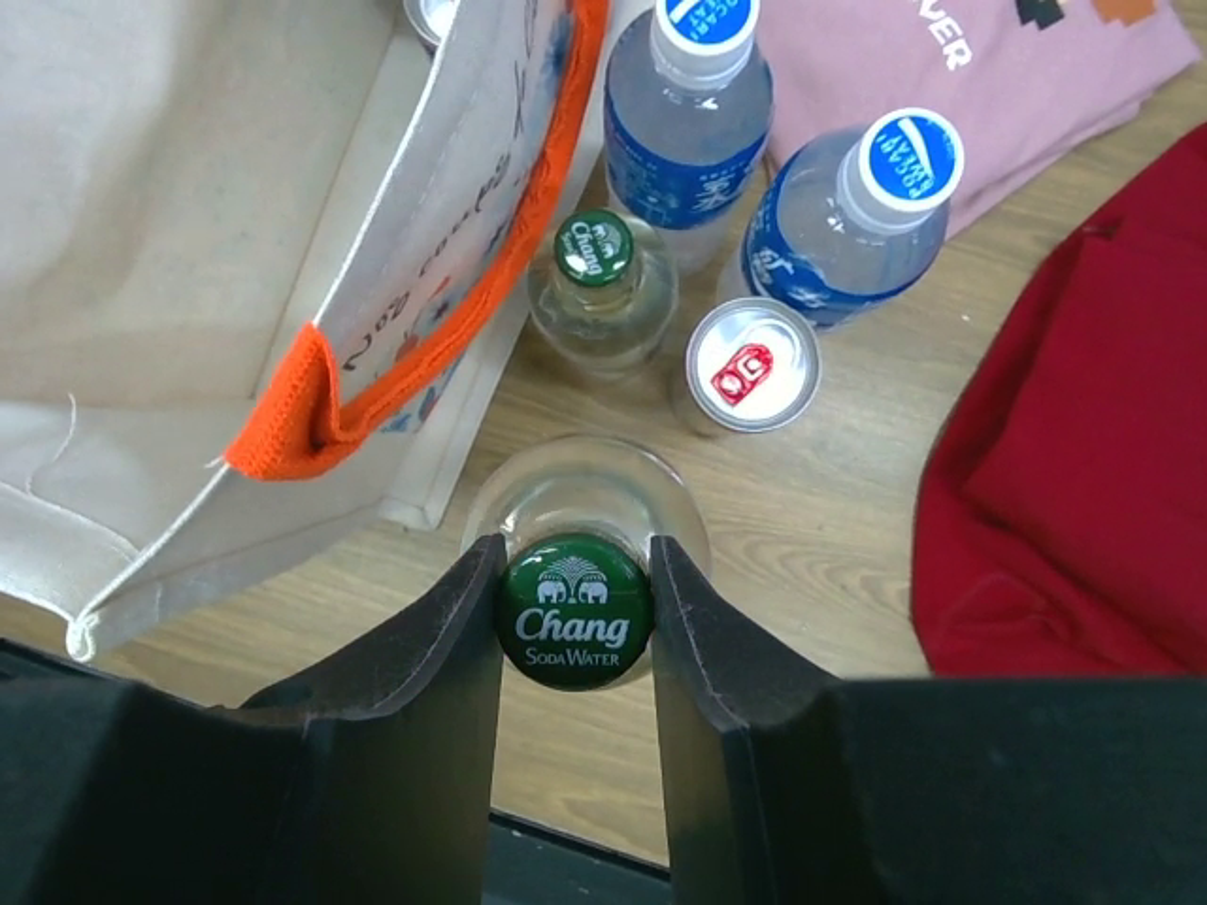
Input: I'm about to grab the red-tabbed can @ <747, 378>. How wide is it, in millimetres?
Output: 52 mm
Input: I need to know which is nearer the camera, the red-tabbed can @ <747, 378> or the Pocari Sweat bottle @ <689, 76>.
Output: the Pocari Sweat bottle
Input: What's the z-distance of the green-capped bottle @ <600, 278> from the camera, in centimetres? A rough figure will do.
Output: 25 cm
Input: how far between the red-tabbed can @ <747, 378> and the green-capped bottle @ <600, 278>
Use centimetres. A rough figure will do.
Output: 7 cm
